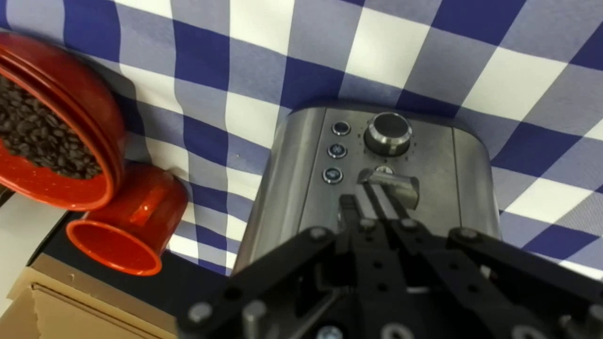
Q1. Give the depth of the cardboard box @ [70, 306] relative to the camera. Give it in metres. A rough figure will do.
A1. Maybe 0.76m.

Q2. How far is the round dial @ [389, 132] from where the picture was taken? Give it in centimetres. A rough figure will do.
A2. Around 21cm.

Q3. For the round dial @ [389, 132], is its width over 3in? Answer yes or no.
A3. no

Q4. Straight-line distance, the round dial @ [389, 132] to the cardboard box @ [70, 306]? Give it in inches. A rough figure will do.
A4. About 34in, straight-line.

